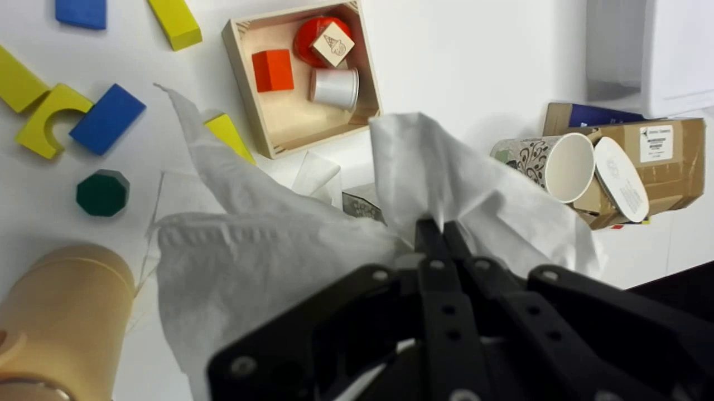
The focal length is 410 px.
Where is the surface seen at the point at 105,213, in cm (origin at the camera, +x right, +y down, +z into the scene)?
(-23.2, 1.1, 37.3)

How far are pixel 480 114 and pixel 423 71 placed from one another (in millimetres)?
114

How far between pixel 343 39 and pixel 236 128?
0.491ft

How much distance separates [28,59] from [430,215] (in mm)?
396

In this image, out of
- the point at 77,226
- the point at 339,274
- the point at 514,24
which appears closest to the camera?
the point at 339,274

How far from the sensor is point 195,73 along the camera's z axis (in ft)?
1.374

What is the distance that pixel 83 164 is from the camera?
39.3cm

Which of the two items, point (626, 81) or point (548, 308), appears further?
point (626, 81)

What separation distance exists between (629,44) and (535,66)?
127mm

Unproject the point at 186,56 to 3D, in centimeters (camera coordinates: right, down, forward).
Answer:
(-17.5, -14.7, 41.2)

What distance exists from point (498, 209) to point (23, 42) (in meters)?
0.423

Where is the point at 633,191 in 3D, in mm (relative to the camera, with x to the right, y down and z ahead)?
(391, -15, 587)

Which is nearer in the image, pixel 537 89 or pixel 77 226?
pixel 77 226

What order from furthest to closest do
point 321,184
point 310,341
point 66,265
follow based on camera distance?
point 321,184
point 66,265
point 310,341

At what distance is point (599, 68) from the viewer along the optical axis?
25.20 inches

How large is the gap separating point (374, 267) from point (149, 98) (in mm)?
374

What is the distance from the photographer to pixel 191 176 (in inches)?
17.20

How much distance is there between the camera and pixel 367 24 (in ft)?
1.606

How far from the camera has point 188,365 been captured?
0.157 m

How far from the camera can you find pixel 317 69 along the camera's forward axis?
1.452 feet

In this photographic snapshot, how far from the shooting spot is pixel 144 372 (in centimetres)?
45.6

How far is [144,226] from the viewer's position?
0.426 metres
